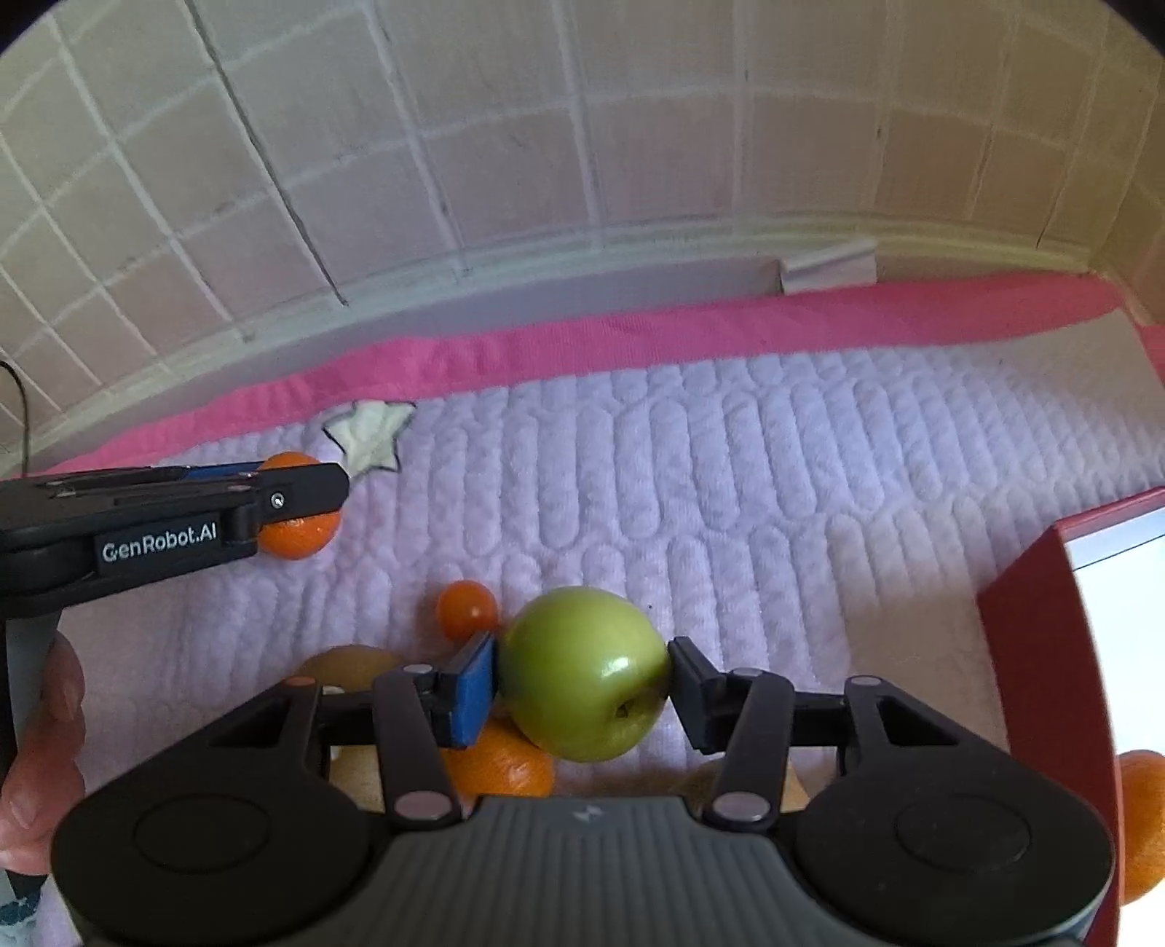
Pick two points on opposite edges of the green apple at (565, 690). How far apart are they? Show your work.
True span ≈ 4.0 cm
Edge pixels: (523, 733), (643, 613)
Span in the image = √((643 − 523)² + (733 − 613)²) = 170 px
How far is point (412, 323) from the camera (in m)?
0.267
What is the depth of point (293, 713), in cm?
7.1
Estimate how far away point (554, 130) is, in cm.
19.9
